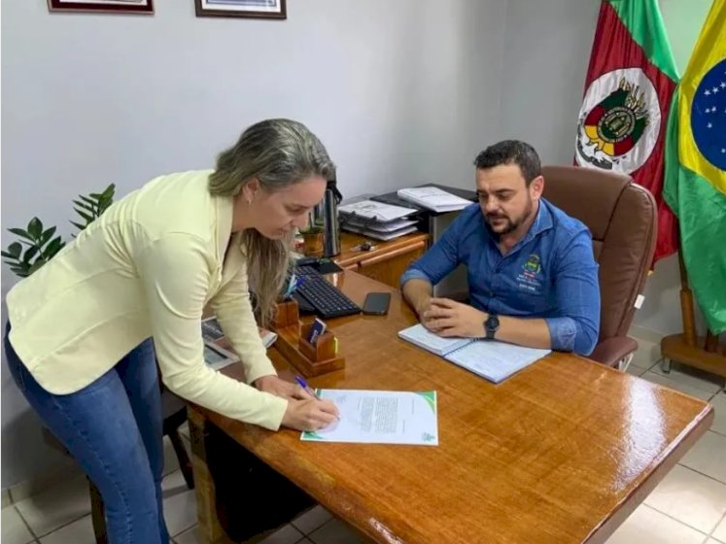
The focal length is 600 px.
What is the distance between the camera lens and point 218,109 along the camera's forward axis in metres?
2.23

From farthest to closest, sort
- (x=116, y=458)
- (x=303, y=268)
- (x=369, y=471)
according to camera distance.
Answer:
(x=303, y=268) > (x=116, y=458) > (x=369, y=471)

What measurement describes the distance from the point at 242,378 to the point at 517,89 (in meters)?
2.55

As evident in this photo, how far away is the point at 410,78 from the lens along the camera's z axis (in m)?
2.85

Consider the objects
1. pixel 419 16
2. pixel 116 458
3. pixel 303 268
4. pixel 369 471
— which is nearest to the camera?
pixel 369 471

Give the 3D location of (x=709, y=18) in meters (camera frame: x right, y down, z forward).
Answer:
(1.39, -1.01, 2.38)

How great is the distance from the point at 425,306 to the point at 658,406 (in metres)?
0.64

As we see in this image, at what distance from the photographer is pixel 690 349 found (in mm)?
2794

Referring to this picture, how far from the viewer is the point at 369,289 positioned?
72.8 inches

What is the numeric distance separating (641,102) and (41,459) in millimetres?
2840

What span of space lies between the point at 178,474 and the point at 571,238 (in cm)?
165

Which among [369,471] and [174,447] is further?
[174,447]

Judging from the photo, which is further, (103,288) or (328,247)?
(328,247)

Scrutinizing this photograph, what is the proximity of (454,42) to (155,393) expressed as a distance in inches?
91.3

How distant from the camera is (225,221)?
1123mm

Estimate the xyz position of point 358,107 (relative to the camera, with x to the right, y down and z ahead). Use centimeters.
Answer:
(-2, -74, 267)

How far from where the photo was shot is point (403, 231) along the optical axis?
251 cm

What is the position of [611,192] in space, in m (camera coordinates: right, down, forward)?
(0.78, -0.25, 1.88)

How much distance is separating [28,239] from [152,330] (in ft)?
2.91

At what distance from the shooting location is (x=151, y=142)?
2.09 m

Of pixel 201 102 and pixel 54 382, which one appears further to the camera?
pixel 201 102

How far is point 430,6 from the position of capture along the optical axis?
283 centimetres

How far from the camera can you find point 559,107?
317 centimetres
